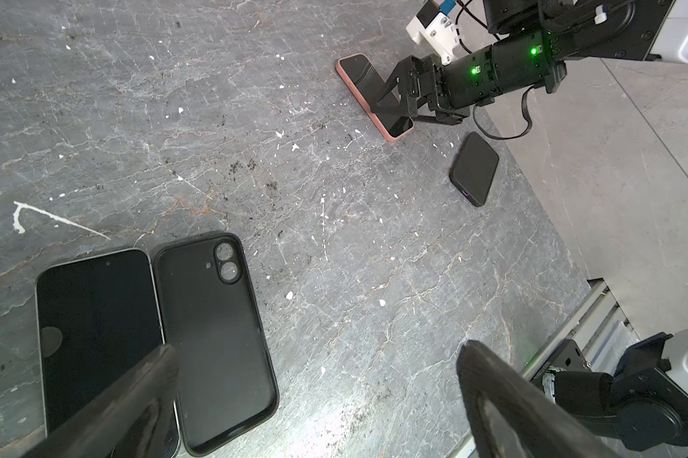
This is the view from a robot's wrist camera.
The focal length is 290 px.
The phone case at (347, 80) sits forty-three centimetres from the gripper's fingertips.
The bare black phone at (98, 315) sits twenty-one centimetres from the gripper's fingertips.
